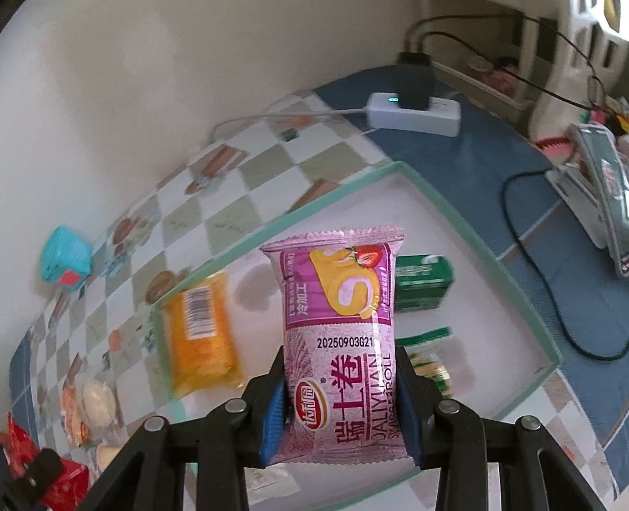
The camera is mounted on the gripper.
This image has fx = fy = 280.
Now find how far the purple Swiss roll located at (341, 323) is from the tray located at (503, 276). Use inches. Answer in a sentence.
The 3D distance between the tray located at (503, 276) and the purple Swiss roll located at (341, 323) comes to 6.3 inches.

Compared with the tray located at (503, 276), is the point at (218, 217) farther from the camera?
yep

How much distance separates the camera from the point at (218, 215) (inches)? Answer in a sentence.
From the lens, the point at (218, 215) is about 12.9 inches away.

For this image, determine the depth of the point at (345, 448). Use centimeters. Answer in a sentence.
The z-distance from the camera to the point at (345, 448) is 7.9 centimeters.

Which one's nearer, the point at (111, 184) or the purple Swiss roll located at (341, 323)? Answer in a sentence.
When the point at (111, 184) and the purple Swiss roll located at (341, 323) are compared by distance to the camera, the closer is the purple Swiss roll located at (341, 323).

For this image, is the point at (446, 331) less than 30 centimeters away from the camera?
yep

